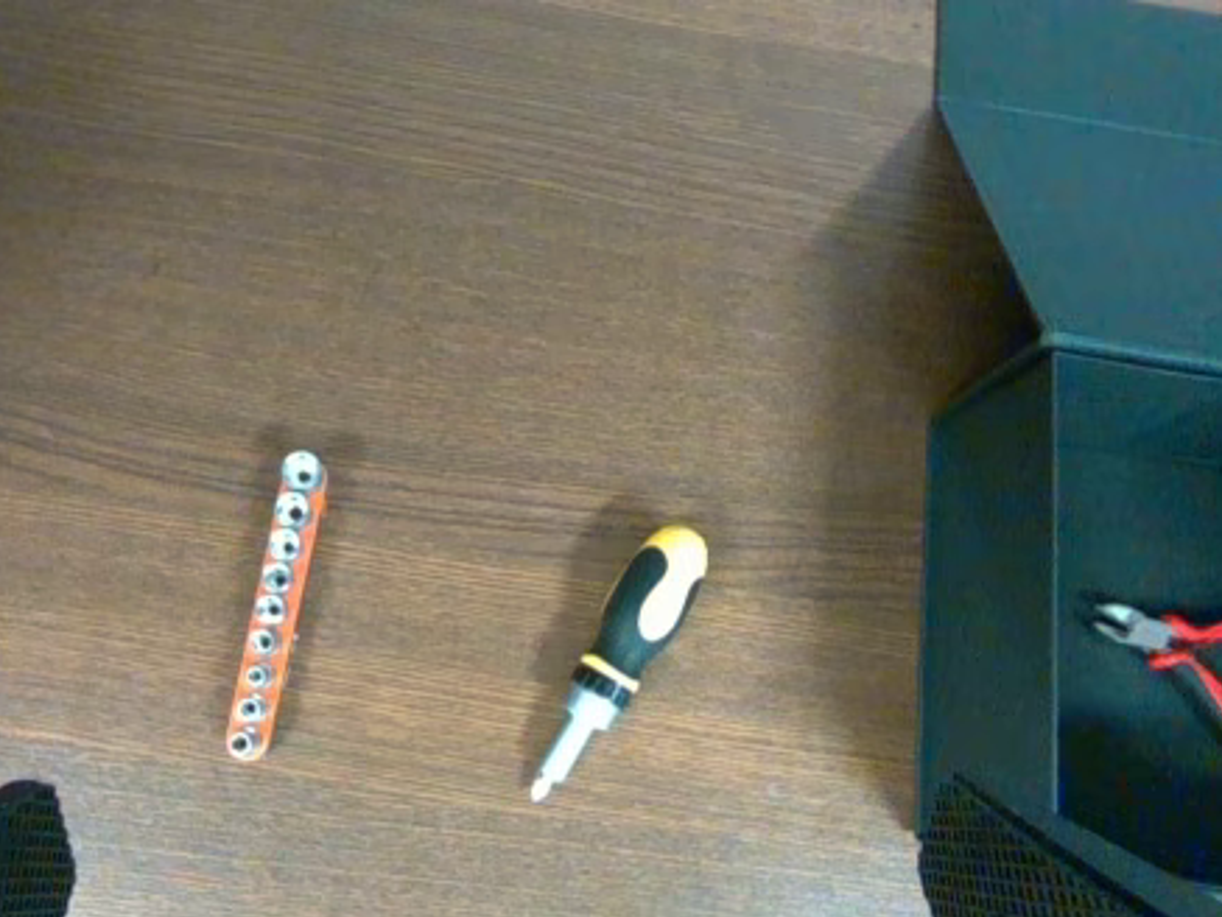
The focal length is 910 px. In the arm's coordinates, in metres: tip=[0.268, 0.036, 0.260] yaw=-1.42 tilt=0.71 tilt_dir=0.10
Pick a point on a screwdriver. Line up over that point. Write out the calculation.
Screwdriver: at (658, 582)
Where the gripper would land: (467, 766)
Offset right in the picture ≈ 0.071 m
Offset up in the picture ≈ 0.069 m
Picture right, in the arm's axes = (cos(yaw), sin(yaw)) = (cos(-1.42), sin(-1.42)) = (0.150, -0.989)
Picture up, in the arm's axes = (-sin(yaw), cos(yaw)) = (0.989, 0.150)
Move = offset right · picture right + offset up · picture up = 0.071 · (0.150, -0.989) + 0.069 · (0.989, 0.150) = (0.079, -0.060) m
Goal = tip + move = (0.268, 0.036) + (0.079, -0.060) = (0.347, -0.024) m
Length of the move = √(0.079² + (-0.060)²) = 0.099 m
Lined up before the move (within 0.02 m)? 0.099 ≥ 0.02, so no
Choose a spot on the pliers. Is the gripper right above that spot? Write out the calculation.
Pliers: at (1167, 638)
Where the gripper would land: (467, 766)
Offset right in the picture ≈ 0.293 m
Offset up in the picture ≈ 0.053 m
Picture right, in the arm's axes = (cos(yaw), sin(yaw)) = (cos(-1.42), sin(-1.42)) = (0.150, -0.989)
Picture up, in the arm's axes = (-sin(yaw), cos(yaw)) = (0.989, 0.150)
Move = offset right · picture right + offset up · picture up = 0.293 · (0.150, -0.989) + 0.053 · (0.989, 0.150) = (0.096, -0.282) m
Goal = tip + move = (0.268, 0.036) + (0.096, -0.282) = (0.364, -0.246) m
Length of the move = √(0.096² + (-0.282)²) = 0.298 m
Lined up (within 0.02 m)? 0.298 ≥ 0.02, so no
